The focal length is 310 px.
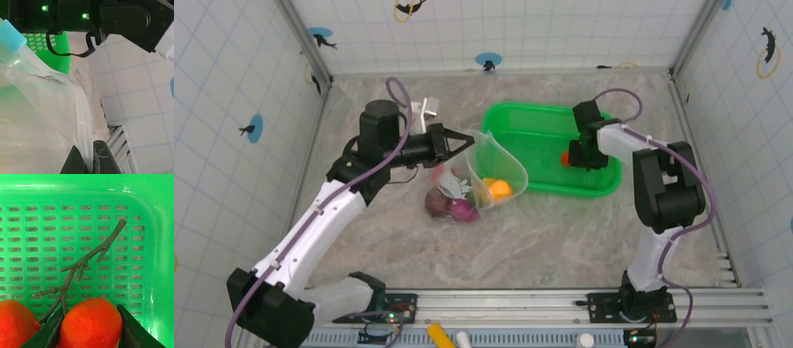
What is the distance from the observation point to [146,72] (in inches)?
30.86

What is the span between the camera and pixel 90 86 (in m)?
0.748

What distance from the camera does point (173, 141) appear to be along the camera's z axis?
80.8 cm

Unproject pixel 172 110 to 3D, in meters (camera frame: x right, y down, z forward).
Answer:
(0.217, 0.058, 0.784)

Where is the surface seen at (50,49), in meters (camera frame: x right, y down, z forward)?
(-0.056, -0.057, 0.463)

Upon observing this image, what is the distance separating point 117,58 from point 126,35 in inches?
18.22

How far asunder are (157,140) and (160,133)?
22 millimetres

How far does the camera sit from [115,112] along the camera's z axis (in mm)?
851

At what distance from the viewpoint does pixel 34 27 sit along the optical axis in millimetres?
394

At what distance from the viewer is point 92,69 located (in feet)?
2.764

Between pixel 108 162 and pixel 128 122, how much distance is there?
0.777 meters

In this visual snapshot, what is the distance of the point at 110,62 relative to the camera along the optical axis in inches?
32.13

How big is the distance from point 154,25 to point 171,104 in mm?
486

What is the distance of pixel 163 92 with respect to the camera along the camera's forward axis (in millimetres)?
780

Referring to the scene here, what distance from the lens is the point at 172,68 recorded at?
751 mm

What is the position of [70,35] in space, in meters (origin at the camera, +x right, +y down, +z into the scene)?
(-0.038, -0.121, 0.708)
